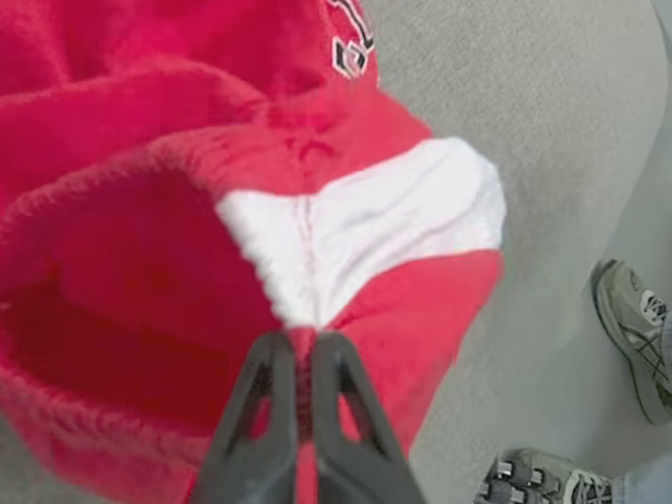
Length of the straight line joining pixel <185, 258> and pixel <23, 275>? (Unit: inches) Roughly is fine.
about 2 inches
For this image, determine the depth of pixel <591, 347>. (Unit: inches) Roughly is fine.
about 42 inches
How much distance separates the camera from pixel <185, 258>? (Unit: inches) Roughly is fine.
about 6 inches
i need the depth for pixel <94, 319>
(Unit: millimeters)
about 175 millimeters
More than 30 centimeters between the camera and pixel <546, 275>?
yes
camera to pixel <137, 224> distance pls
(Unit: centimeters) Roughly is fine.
about 15 centimeters
